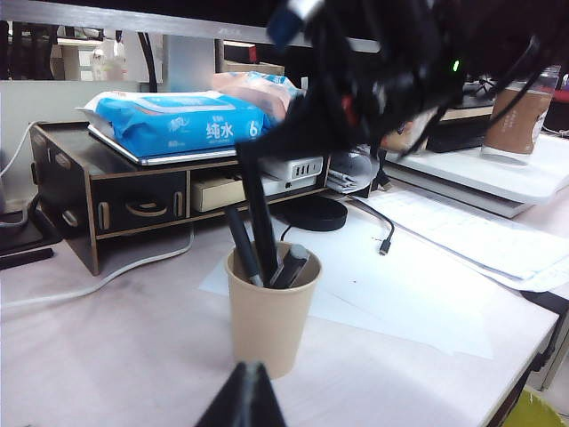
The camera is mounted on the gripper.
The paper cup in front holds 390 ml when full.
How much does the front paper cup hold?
390 ml
What's the depth of the cup @ (270, 306) in this frame? Tell me briefly.
About 29.1 centimeters.
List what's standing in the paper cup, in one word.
Markers
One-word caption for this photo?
Workspace
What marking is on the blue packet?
White Chinese characters
